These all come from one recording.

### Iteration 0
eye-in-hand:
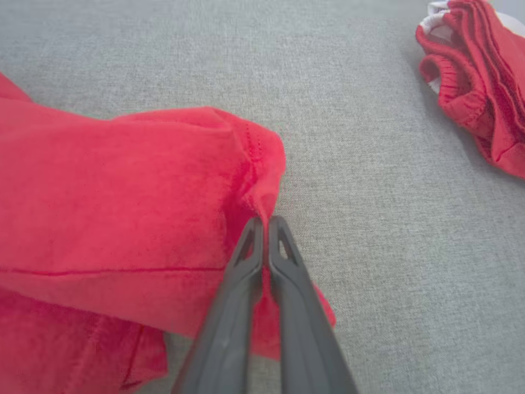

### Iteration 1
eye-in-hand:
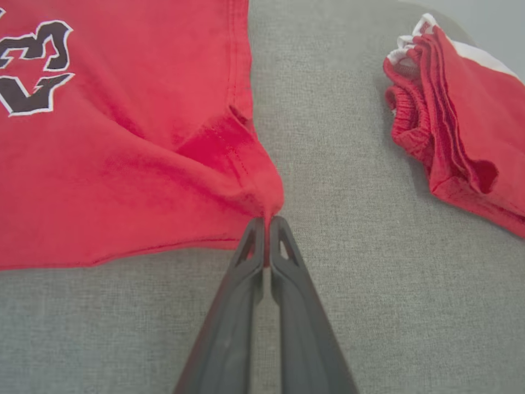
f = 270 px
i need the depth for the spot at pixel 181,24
9.3 in or so.
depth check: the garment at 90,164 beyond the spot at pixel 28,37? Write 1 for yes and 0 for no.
0
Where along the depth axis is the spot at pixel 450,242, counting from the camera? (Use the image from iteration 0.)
It's roughly 5.8 in from the lens.
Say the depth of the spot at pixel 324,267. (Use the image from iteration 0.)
Close to 5.3 in.
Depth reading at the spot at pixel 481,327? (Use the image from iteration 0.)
About 5.1 in.
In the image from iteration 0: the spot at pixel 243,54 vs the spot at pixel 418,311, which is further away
That would be the spot at pixel 243,54.
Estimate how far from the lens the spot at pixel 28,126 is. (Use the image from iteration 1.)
The depth is 7.2 in.
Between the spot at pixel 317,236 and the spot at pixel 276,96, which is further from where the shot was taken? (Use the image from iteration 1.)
Farther: the spot at pixel 276,96
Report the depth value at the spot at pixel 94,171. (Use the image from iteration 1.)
Approximately 6.8 in.
